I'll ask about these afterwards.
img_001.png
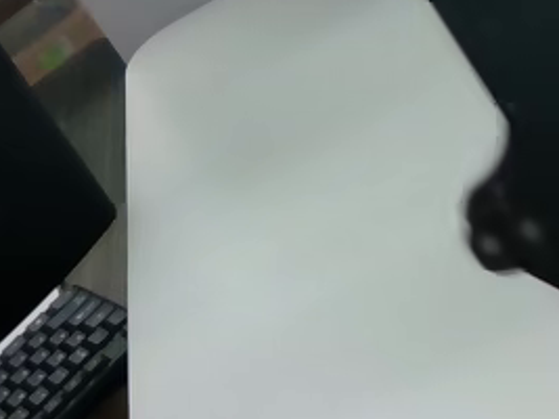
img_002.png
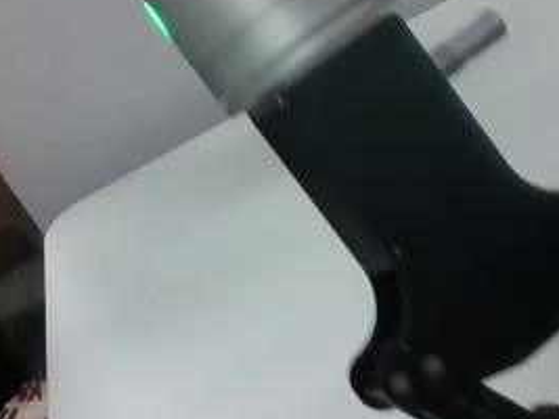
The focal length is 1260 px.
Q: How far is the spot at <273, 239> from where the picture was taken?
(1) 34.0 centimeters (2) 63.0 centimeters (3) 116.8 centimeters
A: (2)
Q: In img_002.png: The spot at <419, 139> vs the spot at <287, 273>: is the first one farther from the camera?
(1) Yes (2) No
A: (2)
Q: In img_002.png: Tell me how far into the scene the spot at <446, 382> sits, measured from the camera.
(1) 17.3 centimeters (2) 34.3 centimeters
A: (2)
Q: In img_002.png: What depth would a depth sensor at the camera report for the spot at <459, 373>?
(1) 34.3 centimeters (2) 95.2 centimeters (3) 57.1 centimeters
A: (1)
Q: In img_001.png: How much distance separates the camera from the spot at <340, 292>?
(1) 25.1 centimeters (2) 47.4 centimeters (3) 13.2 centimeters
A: (2)
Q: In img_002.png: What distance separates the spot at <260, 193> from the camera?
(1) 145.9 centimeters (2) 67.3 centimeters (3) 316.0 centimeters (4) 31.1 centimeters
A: (2)
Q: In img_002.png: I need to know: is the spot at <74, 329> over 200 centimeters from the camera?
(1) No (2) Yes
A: (1)
